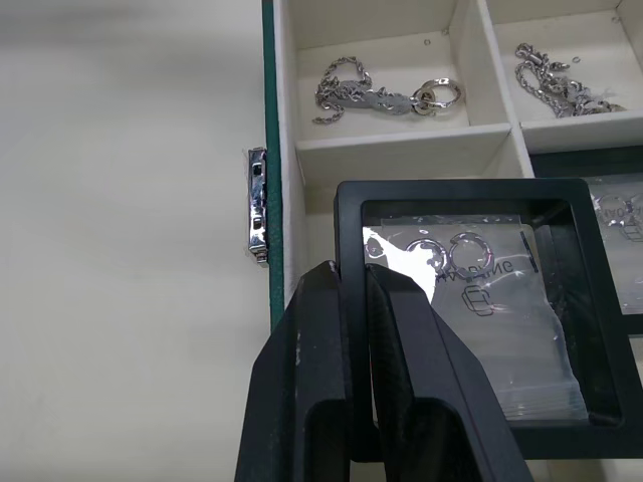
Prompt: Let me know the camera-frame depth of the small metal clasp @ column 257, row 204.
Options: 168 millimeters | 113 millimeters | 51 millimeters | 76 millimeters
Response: 113 millimeters

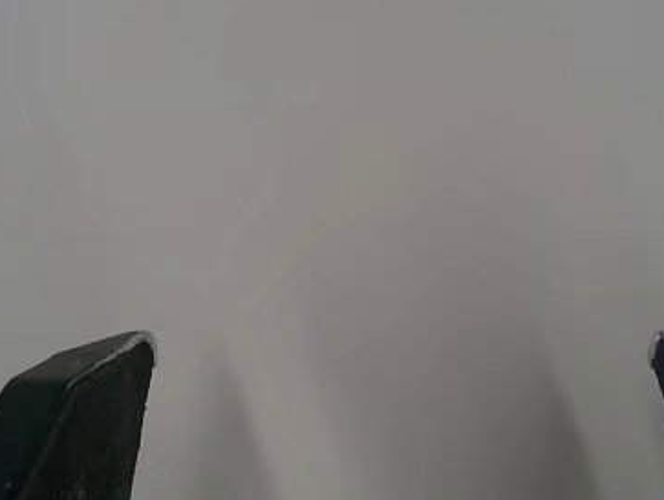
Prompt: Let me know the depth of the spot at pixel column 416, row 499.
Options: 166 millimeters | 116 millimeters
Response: 116 millimeters

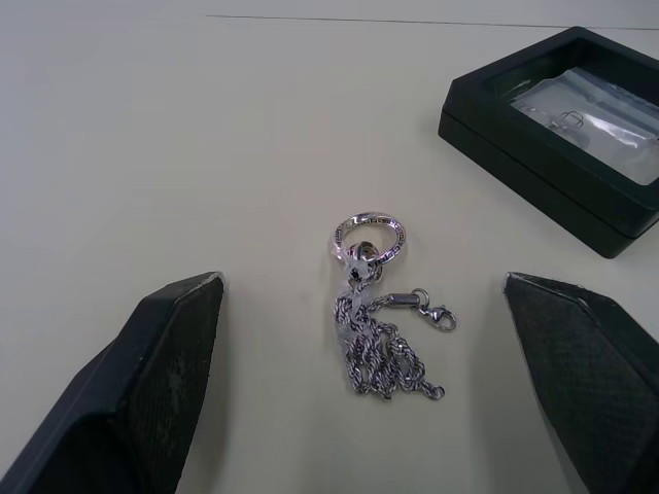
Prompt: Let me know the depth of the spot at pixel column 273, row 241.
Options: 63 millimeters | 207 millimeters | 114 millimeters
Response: 114 millimeters

